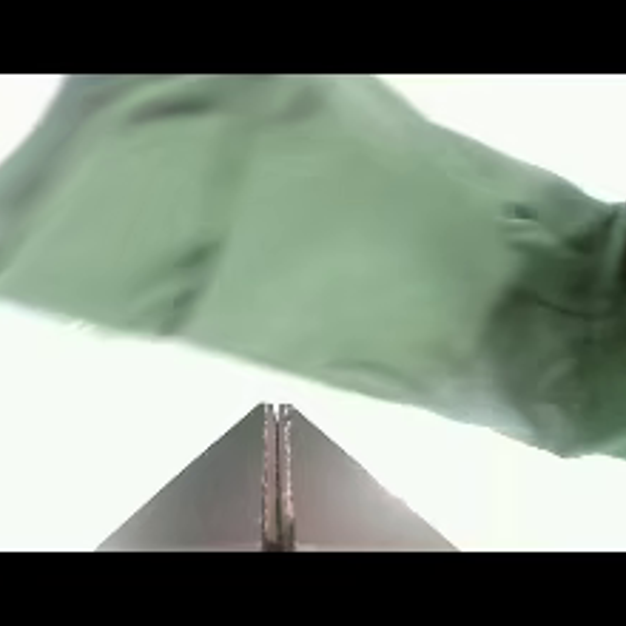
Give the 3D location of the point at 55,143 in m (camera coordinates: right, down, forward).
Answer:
(-0.102, -0.067, 0.268)

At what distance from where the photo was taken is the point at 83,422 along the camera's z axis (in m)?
0.300

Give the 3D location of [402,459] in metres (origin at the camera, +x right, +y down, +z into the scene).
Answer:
(0.052, 0.085, 0.398)

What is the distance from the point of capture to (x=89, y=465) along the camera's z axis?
0.304m

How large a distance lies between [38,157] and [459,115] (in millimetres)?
225

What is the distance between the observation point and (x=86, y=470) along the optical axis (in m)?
0.304

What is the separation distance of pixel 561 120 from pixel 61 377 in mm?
323

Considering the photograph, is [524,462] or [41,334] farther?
[524,462]

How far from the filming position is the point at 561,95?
0.416m

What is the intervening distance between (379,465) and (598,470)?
20.1 cm

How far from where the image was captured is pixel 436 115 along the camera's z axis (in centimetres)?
37.2

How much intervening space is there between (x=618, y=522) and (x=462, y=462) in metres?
0.177

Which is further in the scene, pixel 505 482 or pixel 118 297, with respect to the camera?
pixel 505 482

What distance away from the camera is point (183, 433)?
325mm

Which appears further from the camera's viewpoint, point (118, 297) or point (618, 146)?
point (618, 146)

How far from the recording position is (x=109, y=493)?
0.311m

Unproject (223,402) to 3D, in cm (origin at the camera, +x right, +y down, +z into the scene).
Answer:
(-4.4, 4.4, 33.3)

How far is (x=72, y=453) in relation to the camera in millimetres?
299

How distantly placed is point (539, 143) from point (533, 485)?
0.223 meters

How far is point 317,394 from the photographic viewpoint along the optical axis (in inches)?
13.94

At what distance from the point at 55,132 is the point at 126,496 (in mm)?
165
